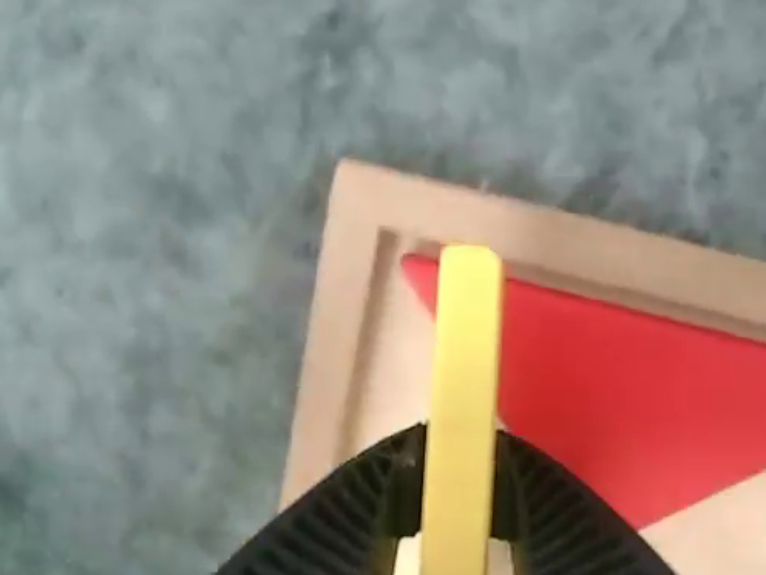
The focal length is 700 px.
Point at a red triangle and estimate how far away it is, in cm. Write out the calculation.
Location: (660, 401)
Opposite edges: (667, 514), (714, 331)
Size in pixels = √((714 − 667)² + (514 − 331)²) = 189 px
Physical size ≈ 3.9 cm
Depth = focal length × physical size ÷ size in pixels = 700 × 3.9 ÷ 189 = 14.4 cm
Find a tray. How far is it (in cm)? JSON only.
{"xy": [338, 306], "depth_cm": 13.3}
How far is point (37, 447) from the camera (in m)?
0.16
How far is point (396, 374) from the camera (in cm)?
13.9
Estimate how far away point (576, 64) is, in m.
0.13
